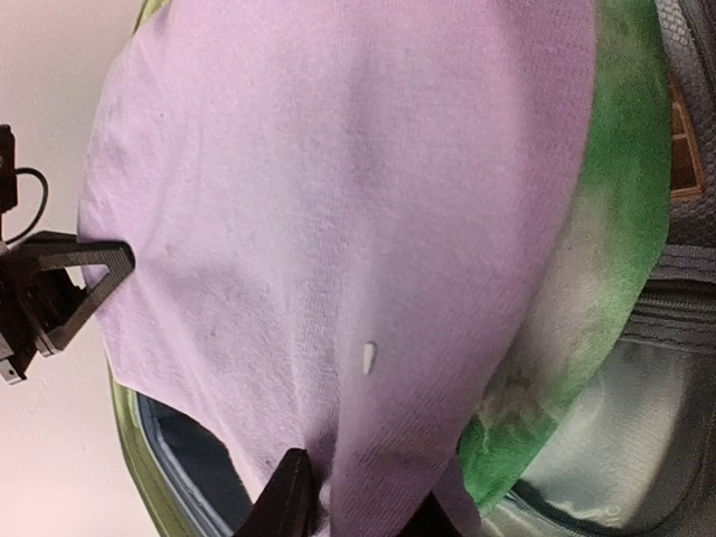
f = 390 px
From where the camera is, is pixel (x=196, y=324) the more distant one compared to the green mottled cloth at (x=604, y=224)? yes
